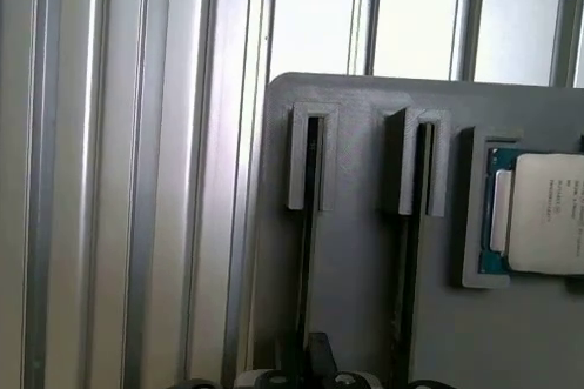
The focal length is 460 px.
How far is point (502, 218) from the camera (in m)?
0.163
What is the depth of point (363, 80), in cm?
17.2
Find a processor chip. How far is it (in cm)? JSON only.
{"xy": [557, 205], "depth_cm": 16.2}
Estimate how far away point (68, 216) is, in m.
0.179
